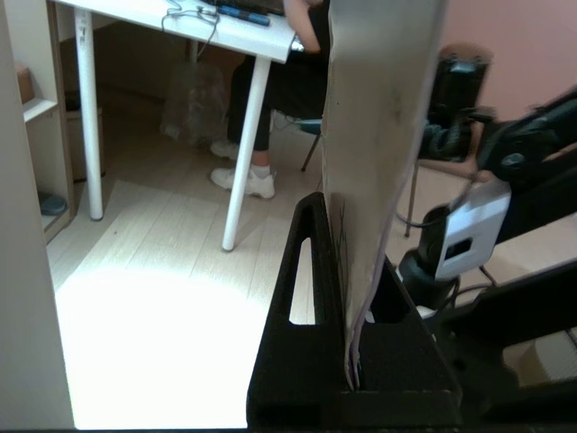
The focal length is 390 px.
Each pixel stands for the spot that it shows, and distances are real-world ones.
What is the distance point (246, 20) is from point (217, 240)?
0.74 meters

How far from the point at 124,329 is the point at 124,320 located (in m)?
0.03

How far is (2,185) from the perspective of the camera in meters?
0.35

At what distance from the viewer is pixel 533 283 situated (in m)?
0.22

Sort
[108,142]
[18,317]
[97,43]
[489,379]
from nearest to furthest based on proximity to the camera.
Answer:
1. [489,379]
2. [18,317]
3. [108,142]
4. [97,43]

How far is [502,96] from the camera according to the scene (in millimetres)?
2109

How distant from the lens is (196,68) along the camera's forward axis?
1693mm

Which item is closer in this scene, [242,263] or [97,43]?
[242,263]

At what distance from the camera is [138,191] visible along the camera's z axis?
1.53 metres

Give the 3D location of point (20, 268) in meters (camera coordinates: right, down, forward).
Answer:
(-0.280, 0.054, 0.401)

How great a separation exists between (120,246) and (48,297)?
87.1cm

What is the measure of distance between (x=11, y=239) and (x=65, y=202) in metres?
1.02

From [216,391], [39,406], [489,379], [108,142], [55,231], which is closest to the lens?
[489,379]

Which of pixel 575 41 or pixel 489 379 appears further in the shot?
pixel 575 41

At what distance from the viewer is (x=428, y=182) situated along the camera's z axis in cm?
224.4

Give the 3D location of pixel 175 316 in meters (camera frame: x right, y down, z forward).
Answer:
(-0.335, 0.296, 1.146)

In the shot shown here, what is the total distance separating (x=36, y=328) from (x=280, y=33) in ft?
2.93

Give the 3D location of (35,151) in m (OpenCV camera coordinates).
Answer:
(-0.773, -0.199, 1.182)

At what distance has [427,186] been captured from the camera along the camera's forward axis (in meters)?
2.20

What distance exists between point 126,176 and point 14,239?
1.28m

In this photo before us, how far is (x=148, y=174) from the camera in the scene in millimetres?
1634

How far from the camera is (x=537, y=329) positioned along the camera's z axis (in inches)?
9.02
